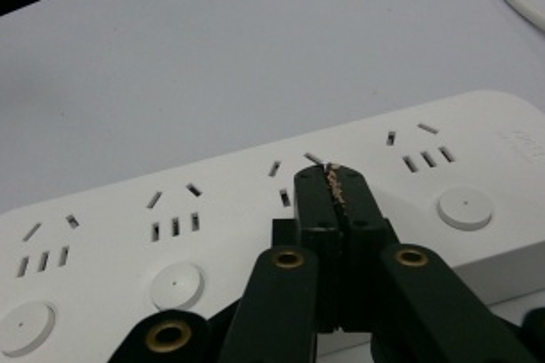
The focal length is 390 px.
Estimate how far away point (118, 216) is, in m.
0.127
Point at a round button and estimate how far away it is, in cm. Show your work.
Pixel: (465, 207)
Opposite edges: (439, 209), (492, 209)
Size in the image = 492 - 439 = 53 px
Actual size ≈ 1.4 cm
Distance from the camera = focal length · actual size / size in the image = 390 · 1.4 / 53 = 10.3 cm
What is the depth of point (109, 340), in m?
0.096
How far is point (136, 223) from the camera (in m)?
0.123
